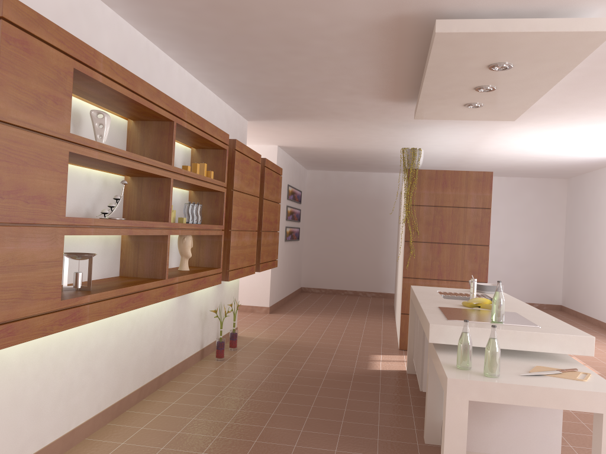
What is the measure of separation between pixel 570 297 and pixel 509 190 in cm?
224

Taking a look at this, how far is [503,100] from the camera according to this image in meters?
4.09

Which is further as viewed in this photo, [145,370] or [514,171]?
[514,171]

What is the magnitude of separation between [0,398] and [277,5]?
2.39 m

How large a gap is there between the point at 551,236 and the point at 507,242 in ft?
2.64

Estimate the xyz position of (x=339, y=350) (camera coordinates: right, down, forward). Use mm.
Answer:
(387, 1319, 5583)

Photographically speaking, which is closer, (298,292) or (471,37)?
(471,37)

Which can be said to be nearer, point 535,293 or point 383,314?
point 383,314

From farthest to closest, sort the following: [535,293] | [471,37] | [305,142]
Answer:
1. [535,293]
2. [305,142]
3. [471,37]

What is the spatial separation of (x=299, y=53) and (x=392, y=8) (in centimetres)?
96

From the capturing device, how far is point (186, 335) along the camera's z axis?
451cm

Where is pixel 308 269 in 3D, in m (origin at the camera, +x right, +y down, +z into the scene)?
(0.10, 0.86, 10.71)

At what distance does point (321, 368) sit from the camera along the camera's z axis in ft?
15.8

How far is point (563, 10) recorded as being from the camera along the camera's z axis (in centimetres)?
278

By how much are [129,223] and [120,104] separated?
2.10 feet

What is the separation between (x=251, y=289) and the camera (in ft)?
25.6

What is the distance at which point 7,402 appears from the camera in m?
2.38

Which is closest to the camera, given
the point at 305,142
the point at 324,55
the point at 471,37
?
the point at 471,37

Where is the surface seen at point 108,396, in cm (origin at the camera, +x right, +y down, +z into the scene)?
(-121, 106, 326)

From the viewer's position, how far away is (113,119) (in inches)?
119

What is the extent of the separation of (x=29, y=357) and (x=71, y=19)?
1704 mm

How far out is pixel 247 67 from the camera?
13.3 ft

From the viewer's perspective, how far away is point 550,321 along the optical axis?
3.10 m
